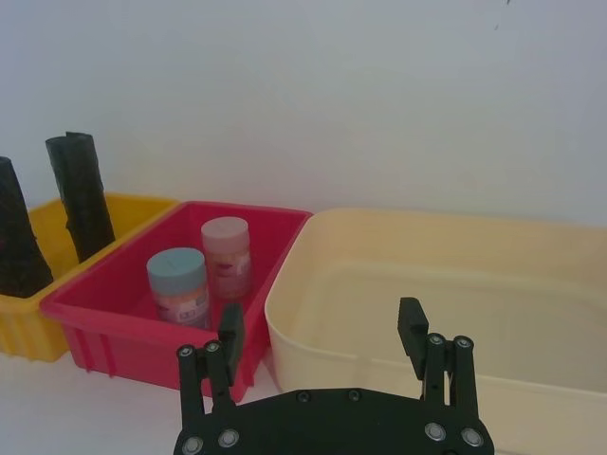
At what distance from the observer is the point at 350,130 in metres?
0.466

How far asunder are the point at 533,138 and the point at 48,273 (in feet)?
1.766

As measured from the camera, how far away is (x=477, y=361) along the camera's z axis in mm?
338

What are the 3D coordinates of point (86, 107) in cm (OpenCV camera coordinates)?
(-31.2, -17.2, 52.7)

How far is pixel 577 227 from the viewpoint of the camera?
1.319 ft

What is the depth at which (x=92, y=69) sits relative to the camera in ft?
1.642

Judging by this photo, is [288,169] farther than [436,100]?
Yes

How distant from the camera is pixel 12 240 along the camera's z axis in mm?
327

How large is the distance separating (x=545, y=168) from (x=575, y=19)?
15.4cm

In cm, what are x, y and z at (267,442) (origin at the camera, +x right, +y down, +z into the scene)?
(-1.0, 5.8, 9.9)

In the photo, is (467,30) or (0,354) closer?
(0,354)

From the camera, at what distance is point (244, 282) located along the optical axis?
39.9 centimetres

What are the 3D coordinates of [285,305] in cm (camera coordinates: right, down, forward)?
(-1.8, 7.1, 33.7)

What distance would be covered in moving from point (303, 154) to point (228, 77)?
136 millimetres

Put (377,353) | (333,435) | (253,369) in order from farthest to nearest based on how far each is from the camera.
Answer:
1. (377,353)
2. (253,369)
3. (333,435)

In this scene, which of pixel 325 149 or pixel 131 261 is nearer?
pixel 131 261

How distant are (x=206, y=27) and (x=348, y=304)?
1.211 ft

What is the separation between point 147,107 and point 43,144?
20.0 cm

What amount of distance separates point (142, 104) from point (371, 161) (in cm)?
32.1

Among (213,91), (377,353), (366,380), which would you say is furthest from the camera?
(213,91)

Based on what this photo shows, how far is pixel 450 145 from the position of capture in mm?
449

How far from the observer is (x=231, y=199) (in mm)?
538

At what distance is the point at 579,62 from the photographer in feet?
1.257
